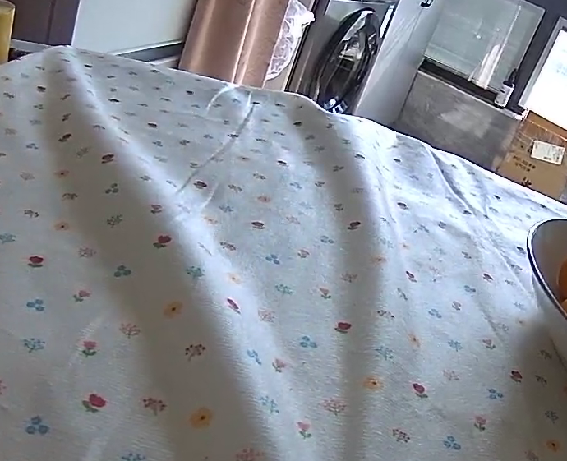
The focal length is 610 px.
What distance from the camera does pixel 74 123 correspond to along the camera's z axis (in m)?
0.350

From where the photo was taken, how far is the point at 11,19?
0.417 m

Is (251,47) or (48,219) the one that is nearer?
(48,219)

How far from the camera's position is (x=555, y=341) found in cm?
27.8

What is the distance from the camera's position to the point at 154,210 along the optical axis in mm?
277

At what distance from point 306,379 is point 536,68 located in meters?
2.781

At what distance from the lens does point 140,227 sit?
0.881 ft

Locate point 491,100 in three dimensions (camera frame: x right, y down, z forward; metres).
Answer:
(0.964, -0.645, 2.756)

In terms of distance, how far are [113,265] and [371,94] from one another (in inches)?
88.44

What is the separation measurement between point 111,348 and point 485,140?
110.42 inches

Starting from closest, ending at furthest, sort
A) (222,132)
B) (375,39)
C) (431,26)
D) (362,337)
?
(362,337) < (222,132) < (375,39) < (431,26)

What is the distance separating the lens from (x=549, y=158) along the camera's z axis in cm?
235.2

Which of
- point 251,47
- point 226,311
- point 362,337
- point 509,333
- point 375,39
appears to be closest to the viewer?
point 226,311

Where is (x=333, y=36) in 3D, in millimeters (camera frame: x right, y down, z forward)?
(134, -582, 1759)

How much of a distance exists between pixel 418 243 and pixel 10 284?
23.0cm

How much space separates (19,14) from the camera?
90.5cm

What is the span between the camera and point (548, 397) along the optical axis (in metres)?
0.264

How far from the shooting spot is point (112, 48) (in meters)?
1.009

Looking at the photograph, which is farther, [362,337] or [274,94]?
[274,94]

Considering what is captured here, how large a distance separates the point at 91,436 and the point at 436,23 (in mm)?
2832

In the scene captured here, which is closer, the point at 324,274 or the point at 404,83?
the point at 324,274

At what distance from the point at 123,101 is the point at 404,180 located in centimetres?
21.1

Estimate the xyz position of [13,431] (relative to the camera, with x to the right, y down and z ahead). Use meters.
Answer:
(-0.086, 0.058, 0.170)
